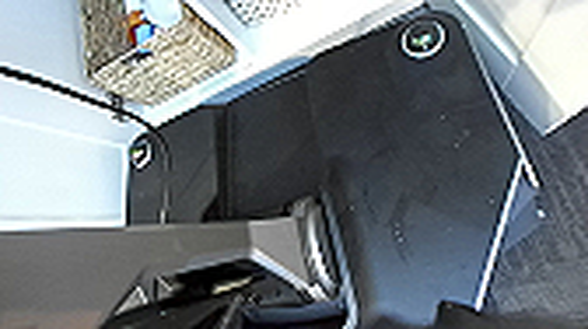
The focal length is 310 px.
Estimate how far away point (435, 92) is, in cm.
40.7
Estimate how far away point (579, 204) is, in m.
0.550
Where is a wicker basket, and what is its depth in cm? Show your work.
Pixel: (145, 75)
Endpoints: (85, 52), (232, 52)
Size in pixels = 232 - 85 = 147 px
Actual size ~ 38.0 cm
Distance = focal length * actual size / size in pixels = 310 * 38.0 / 147 = 80.1 cm
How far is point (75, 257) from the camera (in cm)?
13.9
